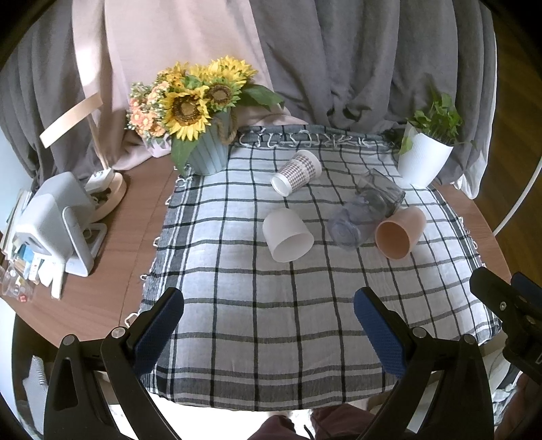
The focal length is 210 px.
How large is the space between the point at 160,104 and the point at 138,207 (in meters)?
0.268

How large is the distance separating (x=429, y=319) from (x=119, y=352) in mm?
400

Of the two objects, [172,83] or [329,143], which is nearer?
[172,83]

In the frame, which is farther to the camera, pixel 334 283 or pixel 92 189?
pixel 92 189

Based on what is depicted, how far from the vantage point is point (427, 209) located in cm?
40.7

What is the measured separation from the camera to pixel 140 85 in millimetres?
249

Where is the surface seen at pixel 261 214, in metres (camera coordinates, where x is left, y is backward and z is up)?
(0.015, -0.403, 0.031)

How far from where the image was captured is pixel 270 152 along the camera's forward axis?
1.778ft

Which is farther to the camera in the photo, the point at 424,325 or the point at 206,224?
the point at 206,224

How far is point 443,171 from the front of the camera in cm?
45.8

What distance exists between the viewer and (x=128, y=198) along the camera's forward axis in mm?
460

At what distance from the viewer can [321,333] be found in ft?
0.865

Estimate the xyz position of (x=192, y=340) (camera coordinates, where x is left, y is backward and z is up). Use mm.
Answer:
(109, -257, -160)

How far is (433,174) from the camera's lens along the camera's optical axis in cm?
41.3

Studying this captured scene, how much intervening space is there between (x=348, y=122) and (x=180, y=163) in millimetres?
482

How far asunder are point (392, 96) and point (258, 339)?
0.699 m

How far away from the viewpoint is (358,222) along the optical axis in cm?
38.5

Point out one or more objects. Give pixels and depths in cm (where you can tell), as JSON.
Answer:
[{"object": "patterned paper cup", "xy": [297, 172], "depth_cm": 40.2}, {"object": "white potted plant", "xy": [425, 159], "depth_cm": 38.4}, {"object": "checked cloth", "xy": [271, 305], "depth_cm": 29.3}, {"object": "clear grey glass", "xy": [366, 212]}, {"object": "wooden table", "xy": [119, 244], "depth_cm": 36.9}, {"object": "white cup", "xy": [286, 234], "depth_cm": 29.3}]
